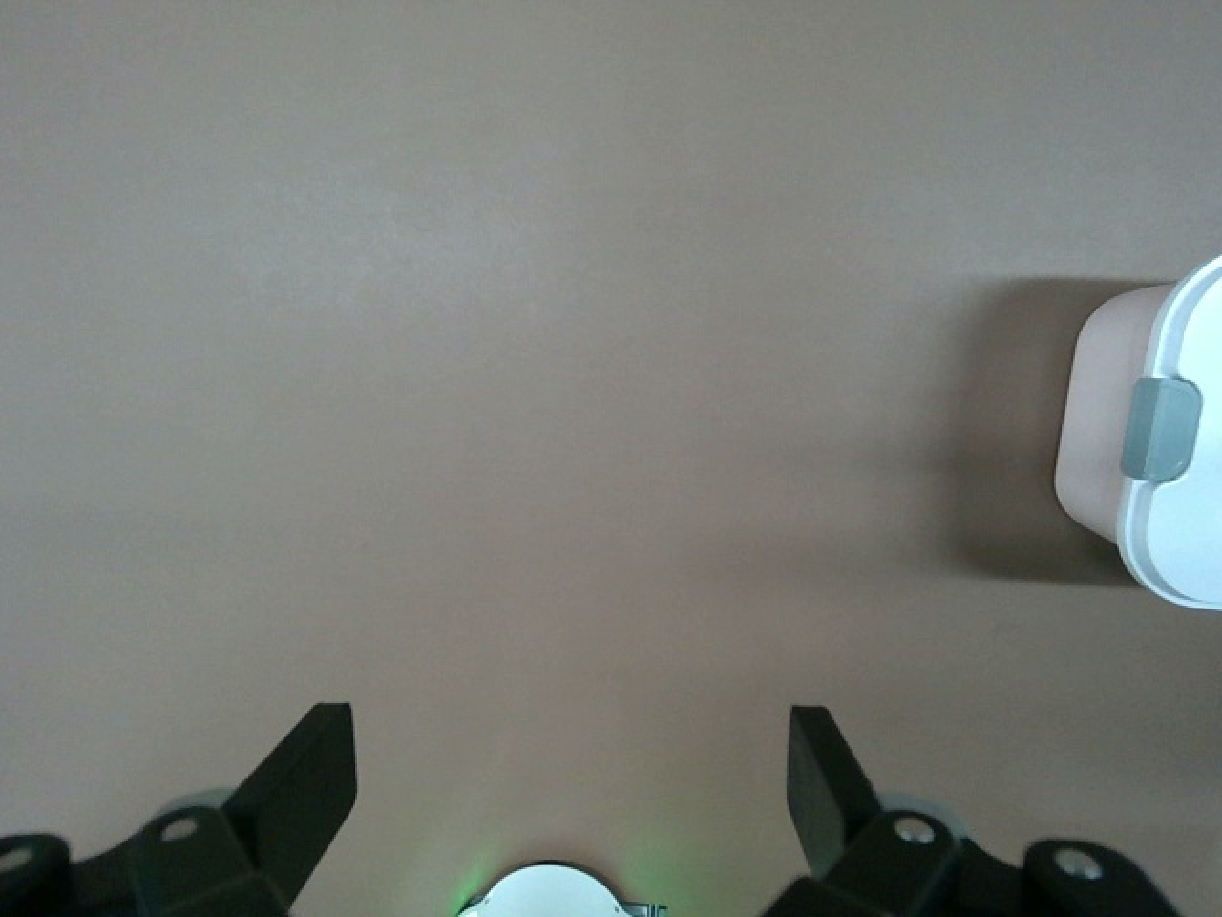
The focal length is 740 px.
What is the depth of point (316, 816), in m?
0.13
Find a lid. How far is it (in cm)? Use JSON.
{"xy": [1169, 530], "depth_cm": 47.9}
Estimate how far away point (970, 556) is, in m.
0.65
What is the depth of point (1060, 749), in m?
0.68
